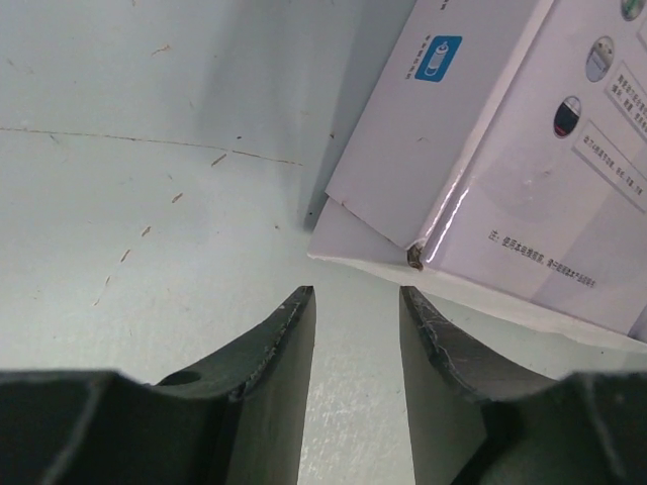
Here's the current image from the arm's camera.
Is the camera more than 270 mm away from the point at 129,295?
No.
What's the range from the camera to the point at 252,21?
Roughly 144 mm.
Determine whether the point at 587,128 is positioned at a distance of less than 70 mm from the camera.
No.
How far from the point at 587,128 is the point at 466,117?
I get 51 mm.
